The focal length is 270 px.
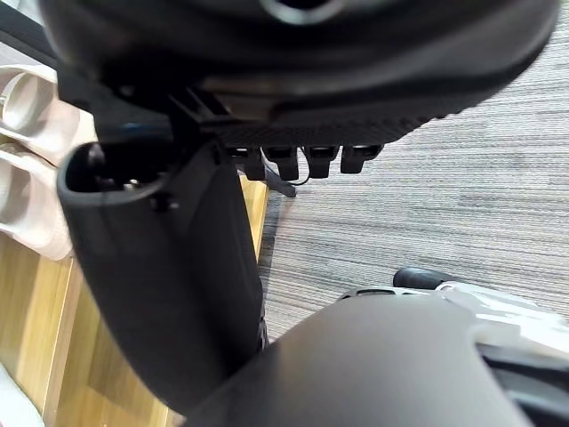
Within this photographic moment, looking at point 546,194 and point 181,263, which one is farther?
point 546,194

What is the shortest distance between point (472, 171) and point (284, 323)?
0.519 m

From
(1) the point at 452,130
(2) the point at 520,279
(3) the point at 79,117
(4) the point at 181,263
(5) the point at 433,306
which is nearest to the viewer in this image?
(4) the point at 181,263

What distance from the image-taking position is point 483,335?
0.078 metres

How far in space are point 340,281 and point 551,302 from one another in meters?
0.360

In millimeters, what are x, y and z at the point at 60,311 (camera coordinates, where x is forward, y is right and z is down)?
(282, -244, 101)

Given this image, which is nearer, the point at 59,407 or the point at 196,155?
the point at 196,155

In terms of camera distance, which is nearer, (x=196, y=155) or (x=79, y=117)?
(x=196, y=155)

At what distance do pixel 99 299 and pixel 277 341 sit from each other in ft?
0.156

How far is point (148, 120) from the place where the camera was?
0.052 metres

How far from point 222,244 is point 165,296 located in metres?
0.014

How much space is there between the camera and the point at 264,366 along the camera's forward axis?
0.064 m

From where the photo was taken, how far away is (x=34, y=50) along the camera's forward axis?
0.221 meters

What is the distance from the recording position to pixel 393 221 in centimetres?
57.1

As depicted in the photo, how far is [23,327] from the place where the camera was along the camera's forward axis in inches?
12.20

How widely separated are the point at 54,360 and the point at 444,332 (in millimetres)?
375

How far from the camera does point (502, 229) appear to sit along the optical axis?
48.5 centimetres

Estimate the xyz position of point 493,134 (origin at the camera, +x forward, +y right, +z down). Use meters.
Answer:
(0.515, 0.396, -0.159)

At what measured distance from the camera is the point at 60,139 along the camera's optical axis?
0.271 m

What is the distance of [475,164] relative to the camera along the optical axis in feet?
1.713

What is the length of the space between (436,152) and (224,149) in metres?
0.599

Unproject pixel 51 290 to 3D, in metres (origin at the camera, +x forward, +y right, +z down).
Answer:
(0.295, -0.265, 0.082)

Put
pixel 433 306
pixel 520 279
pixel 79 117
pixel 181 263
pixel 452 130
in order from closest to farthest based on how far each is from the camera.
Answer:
pixel 181 263 → pixel 433 306 → pixel 79 117 → pixel 520 279 → pixel 452 130
